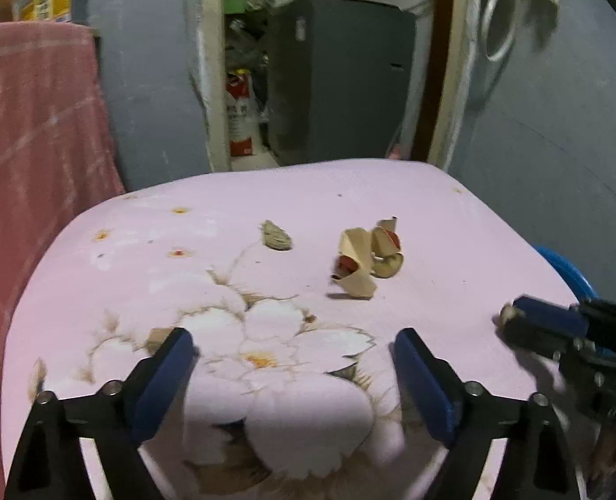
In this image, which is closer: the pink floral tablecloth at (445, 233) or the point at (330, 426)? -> point at (330, 426)
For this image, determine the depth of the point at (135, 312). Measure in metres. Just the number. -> 0.128
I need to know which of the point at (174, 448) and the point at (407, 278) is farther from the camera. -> point at (407, 278)
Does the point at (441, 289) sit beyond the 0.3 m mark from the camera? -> no
